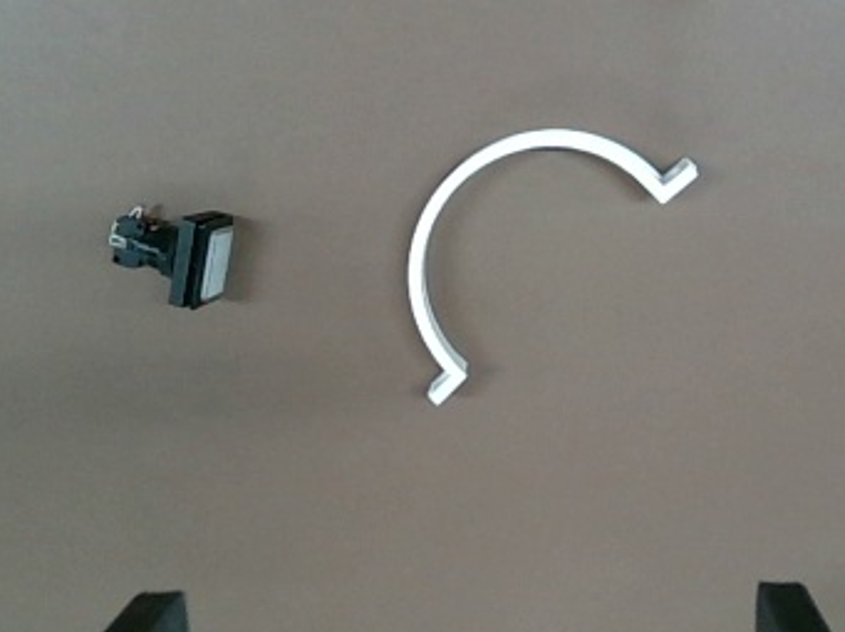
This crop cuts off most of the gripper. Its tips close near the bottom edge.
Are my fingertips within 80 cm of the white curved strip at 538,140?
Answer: yes
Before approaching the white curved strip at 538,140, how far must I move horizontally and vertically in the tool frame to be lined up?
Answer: right 1.0 cm, then up 8.7 cm
